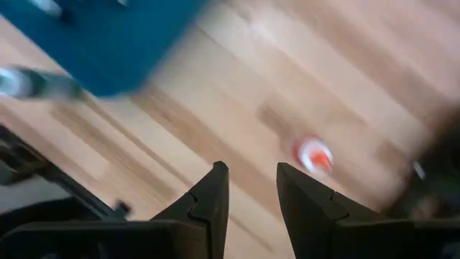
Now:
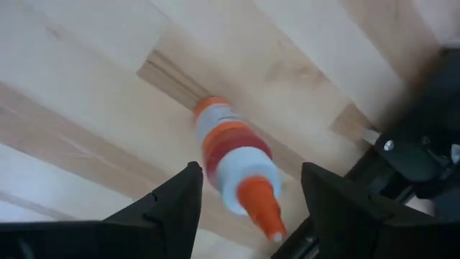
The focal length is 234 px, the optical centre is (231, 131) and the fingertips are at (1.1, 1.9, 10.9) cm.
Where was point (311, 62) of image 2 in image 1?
[356, 113]
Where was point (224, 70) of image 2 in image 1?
[304, 116]
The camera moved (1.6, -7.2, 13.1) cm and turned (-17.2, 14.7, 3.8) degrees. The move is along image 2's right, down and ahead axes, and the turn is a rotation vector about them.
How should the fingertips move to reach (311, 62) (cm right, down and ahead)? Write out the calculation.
Same point in image 1: (356, 113)
Lens distortion: small
With the camera's turn undone = (356, 113) rotated by (17.2, -14.7, -3.8) degrees = (289, 37)
Shift in y = 37 − 62 = -25 px
Pixels from centre = 37 − 131 = -94 px
Depth = (focal length × move down − pixels from centre × move ahead) ÷ shift = (234 × (-7.2) − (-94) × 13.1) ÷ (-25) = (-1684.8 − (-1231.4)) ÷ (-25) = -453.4 ÷ (-25) = 18.1 cm
Right of the camera = (x − centre x) × depth ÷ focal length = (311 − 231) × 18.1 ÷ 234 = 6.2 cm
Down from the camera = (y − centre y) × depth ÷ focal length = (62 − 131) × 18.1 ÷ 234 = -5.3 cm
Offset = (right, down, depth) − fingertips = (6.2, -5.3, 18.1) − (1.1, 1.9, 10.9) = (5.1, -7.2, 7.2) cm
Between the fingers? no
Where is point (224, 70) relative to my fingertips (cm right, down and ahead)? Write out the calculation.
Same point in image 1: (304, 116)
Lens distortion: small
With the camera's turn undone = (304, 116) rotated by (17.2, -14.7, -3.8) degrees = (241, 41)
Shift in y = 41 − 70 = -29 px
Pixels from centre = 41 − 131 = -90 px
Depth = (focal length × move down − pixels from centre × move ahead) ÷ shift = (234 × (-7.2) − (-90) × 13.1) ÷ (-29) = (-1684.8 − (-1179)) ÷ (-29) = -505.8 ÷ (-29) = 17.4 cm
Right of the camera = (x − centre x) × depth ÷ focal length = (224 − 231) × 17.4 ÷ 234 = -0.5 cm
Down from the camera = (y − centre y) × depth ÷ focal length = (70 − 131) × 17.4 ÷ 234 = -4.5 cm
Offset = (right, down, depth) − fingertips = (-0.5, -4.5, 17.4) − (1.1, 1.9, 10.9) = (-1.6, -6.4, 6.5) cm
Between the fingers? no
